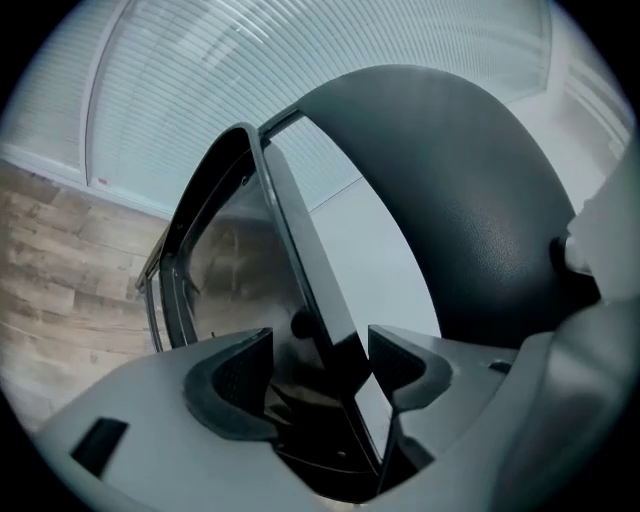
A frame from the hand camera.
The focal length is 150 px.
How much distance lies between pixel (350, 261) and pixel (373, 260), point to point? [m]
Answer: 0.13 m.
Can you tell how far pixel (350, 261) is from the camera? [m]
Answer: 0.85 m.
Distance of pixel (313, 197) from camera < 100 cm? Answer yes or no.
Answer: Yes.
